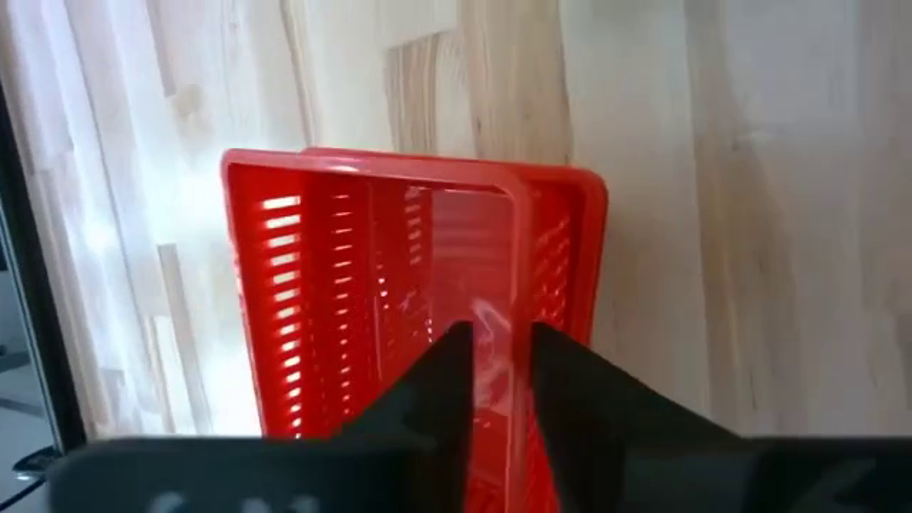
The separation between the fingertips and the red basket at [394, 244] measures 96 mm.
